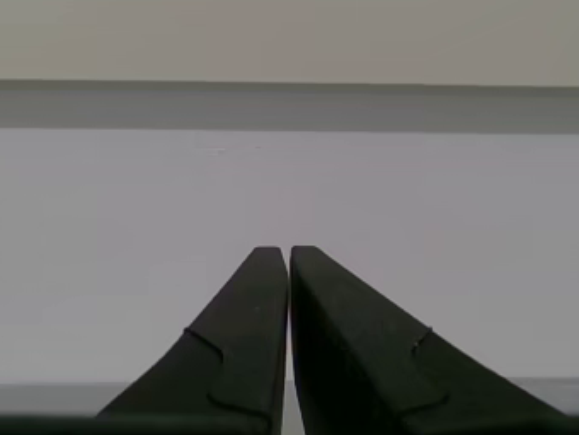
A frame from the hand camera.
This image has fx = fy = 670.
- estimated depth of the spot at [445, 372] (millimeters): 67
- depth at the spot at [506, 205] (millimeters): 601
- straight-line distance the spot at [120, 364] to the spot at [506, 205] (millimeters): 375
